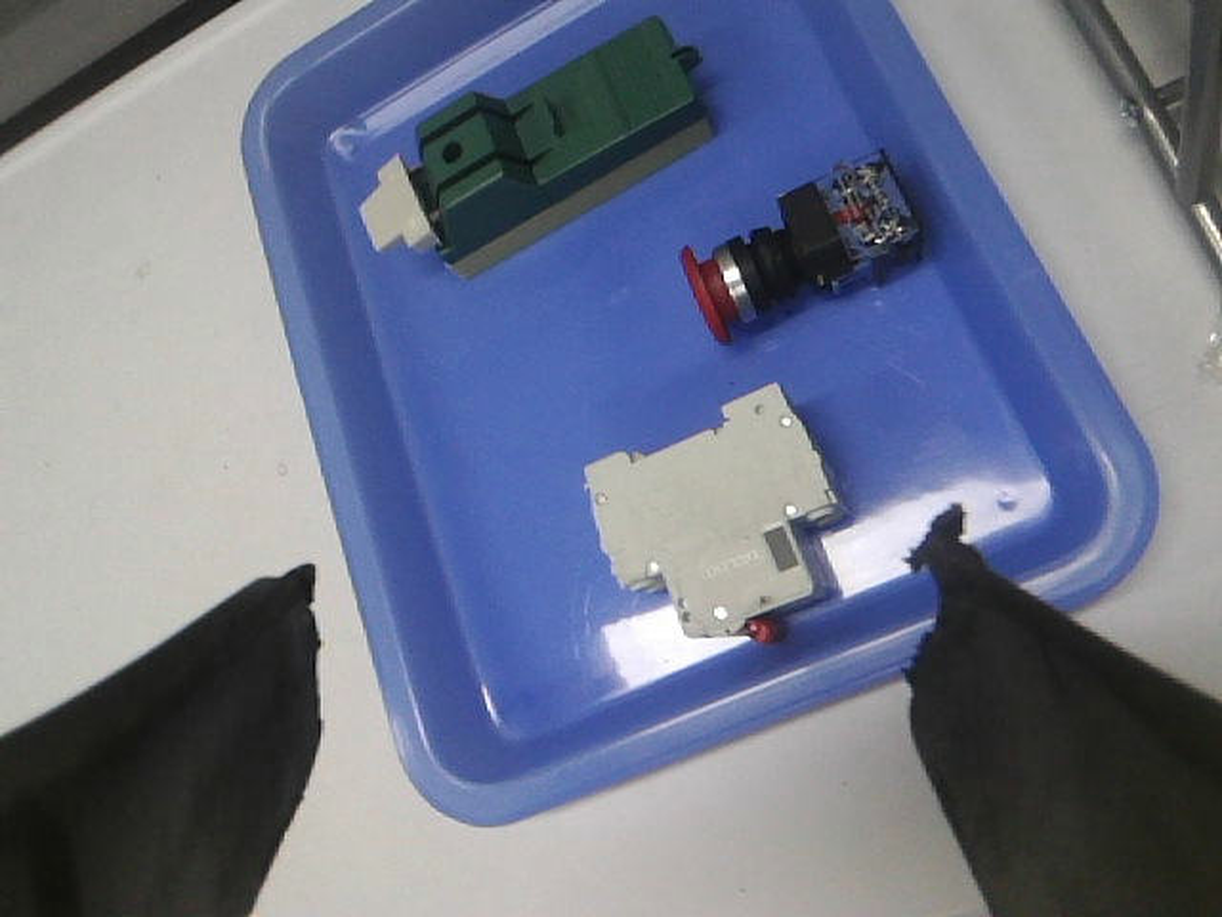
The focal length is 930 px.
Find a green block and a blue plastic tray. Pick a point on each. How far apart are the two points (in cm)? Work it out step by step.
Green block: at (520, 163), depth ≈ 35.2 cm
Blue plastic tray: at (541, 682), depth ≈ 34.5 cm
Difference in the image plane ≈ 19.3 cm
Depth difference = 35.2 − 34.5 = 0.7 cm
Total distance = √(difference in the image plane² + depth difference²) = √(19.3² + 0.7²) = 19.3 cm
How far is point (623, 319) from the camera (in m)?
0.36
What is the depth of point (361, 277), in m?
0.41
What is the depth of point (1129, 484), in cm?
26.6
